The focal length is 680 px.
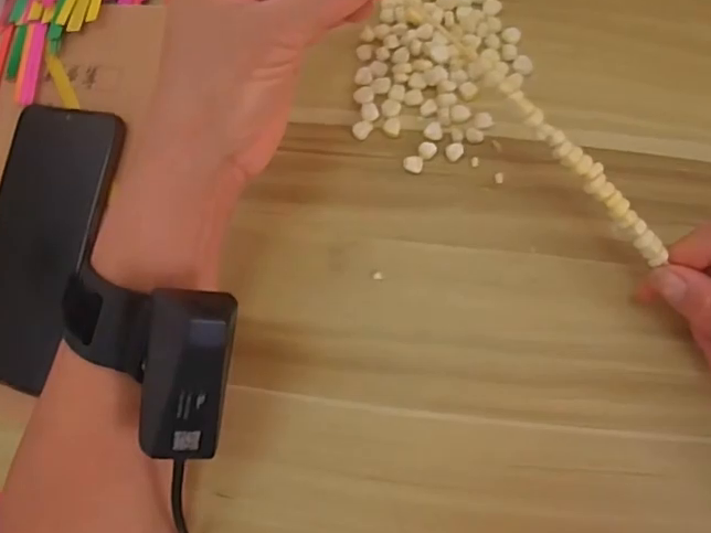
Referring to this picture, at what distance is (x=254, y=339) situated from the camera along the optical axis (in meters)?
0.340

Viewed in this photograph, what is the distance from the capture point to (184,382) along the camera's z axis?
0.798 feet

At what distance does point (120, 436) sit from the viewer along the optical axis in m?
0.274

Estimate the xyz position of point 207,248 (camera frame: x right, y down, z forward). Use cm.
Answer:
(-6.3, -0.8, 28.3)

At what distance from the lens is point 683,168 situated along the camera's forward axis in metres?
0.320

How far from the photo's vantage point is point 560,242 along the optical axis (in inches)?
12.72

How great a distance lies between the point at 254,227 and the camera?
0.351 meters

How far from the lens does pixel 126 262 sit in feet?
0.861

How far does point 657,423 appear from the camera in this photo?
29.4 centimetres

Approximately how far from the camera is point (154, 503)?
28.8 centimetres

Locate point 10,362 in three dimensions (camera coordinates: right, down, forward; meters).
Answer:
(-0.203, 0.055, 0.359)

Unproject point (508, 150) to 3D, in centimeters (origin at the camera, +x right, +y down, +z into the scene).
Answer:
(7.7, -5.8, 33.1)
